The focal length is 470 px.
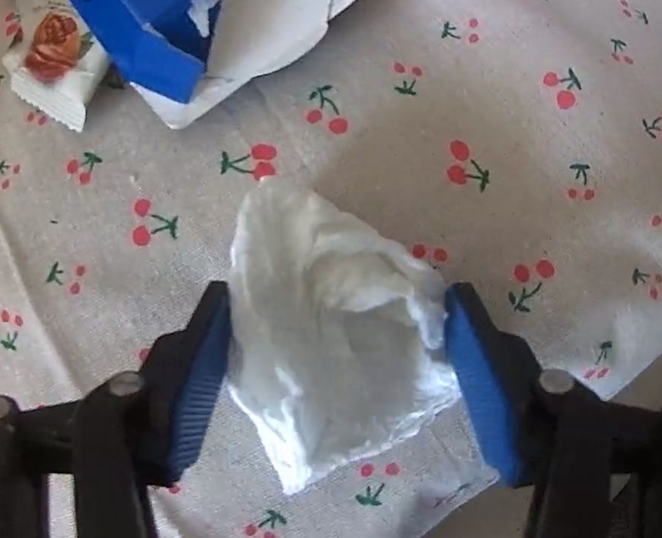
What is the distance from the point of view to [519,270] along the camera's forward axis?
131mm

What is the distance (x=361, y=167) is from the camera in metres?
0.135

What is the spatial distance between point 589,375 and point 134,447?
117 mm

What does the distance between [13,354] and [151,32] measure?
0.108 m

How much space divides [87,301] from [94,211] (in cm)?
2.8

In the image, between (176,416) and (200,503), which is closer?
(176,416)

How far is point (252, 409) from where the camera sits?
0.345ft

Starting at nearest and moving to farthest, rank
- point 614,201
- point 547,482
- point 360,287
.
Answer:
point 547,482
point 360,287
point 614,201

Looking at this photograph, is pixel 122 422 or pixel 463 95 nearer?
pixel 122 422

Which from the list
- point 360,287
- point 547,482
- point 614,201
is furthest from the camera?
point 614,201

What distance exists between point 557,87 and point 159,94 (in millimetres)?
126

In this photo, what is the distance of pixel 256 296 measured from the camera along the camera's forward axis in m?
0.103

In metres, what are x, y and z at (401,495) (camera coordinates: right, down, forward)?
(0.018, 0.060, 0.110)

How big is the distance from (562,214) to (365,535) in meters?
0.110

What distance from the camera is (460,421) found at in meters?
0.114

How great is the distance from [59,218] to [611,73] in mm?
191

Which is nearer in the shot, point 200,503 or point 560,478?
point 560,478

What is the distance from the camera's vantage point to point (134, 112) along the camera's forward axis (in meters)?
0.134

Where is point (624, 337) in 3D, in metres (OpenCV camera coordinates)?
(0.087, 0.025, 0.119)

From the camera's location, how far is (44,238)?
128 millimetres

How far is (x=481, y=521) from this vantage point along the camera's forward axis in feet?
1.384

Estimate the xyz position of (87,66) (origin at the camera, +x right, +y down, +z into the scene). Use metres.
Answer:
(-0.078, -0.061, 0.122)

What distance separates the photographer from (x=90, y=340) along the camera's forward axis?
12.4cm
